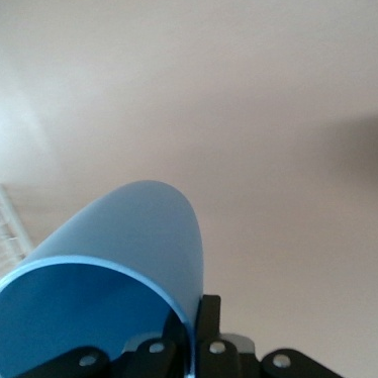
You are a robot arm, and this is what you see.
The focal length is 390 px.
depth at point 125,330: 7.9 inches
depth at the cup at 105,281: 8.4 inches
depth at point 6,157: 33.5 inches
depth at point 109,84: 20.0 inches
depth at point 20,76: 25.7 inches
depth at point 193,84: 16.2 inches
